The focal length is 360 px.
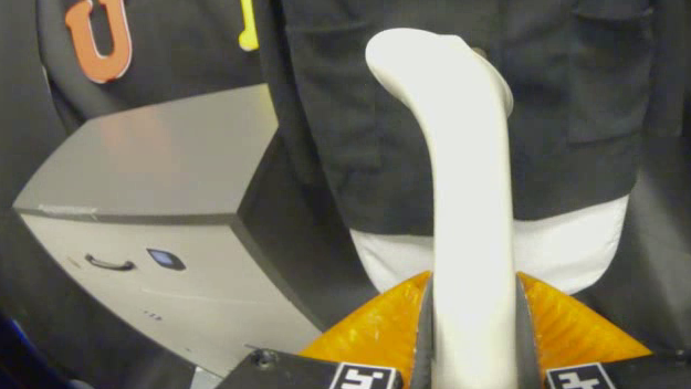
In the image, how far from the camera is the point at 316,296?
1.386 ft

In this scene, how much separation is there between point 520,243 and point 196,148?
40.0 cm

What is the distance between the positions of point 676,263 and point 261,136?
1.009 metres

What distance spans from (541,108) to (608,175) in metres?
0.123

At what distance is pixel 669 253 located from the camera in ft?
2.120

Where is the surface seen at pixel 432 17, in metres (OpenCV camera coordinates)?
(0.062, -0.165, 0.251)

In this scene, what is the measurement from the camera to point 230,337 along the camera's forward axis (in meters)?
0.521

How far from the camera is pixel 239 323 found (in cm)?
46.7

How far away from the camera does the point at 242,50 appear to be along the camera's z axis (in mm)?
768

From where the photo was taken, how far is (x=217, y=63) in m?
0.793

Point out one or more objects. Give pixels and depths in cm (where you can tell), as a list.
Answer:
- grey cabinet (152, 195)
- garment steamer (467, 206): 12.2 cm
- dark jacket (472, 7): 23.9 cm

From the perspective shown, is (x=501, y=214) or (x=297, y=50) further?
(x=297, y=50)

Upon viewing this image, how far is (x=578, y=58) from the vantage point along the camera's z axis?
0.241 meters

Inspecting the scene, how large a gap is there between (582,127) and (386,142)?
7.51 inches

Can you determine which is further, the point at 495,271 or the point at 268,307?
the point at 268,307

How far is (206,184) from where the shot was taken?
332 mm

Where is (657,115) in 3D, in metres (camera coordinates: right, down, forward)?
(0.343, -0.092, 0.276)

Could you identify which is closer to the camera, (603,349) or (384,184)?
(603,349)
